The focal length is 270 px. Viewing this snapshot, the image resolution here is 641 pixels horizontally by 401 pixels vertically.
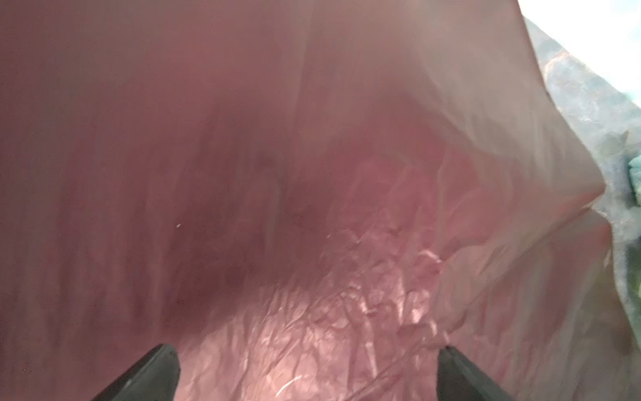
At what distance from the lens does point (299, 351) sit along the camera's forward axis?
152 mm

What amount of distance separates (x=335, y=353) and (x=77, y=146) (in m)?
0.170

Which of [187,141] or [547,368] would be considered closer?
[187,141]

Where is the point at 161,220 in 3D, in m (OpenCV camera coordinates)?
(-0.081, 0.009, 0.132)

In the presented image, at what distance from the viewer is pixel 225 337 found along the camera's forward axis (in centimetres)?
13.7

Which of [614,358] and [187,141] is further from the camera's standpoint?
[614,358]

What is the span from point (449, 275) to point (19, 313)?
0.806 feet

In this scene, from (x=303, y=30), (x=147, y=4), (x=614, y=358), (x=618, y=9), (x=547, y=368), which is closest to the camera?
(x=147, y=4)

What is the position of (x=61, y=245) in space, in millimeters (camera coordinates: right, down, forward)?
(-116, 19, 114)

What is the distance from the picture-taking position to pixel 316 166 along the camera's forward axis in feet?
0.574

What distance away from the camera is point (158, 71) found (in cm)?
14.2

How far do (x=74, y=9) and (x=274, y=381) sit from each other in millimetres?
207

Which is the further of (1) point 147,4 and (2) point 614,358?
(2) point 614,358

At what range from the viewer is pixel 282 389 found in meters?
0.145

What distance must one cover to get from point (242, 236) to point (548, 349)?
10.95 inches

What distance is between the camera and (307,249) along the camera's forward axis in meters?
0.164

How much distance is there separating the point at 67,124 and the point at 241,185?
84mm

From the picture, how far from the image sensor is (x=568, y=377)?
251mm

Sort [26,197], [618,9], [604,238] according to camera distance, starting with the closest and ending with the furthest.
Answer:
[26,197], [604,238], [618,9]

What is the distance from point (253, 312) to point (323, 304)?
43 mm

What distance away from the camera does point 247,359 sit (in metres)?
0.140

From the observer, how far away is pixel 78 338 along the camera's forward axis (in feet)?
0.364

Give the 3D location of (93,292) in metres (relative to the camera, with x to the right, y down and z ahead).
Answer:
(-0.103, 0.039, 0.116)
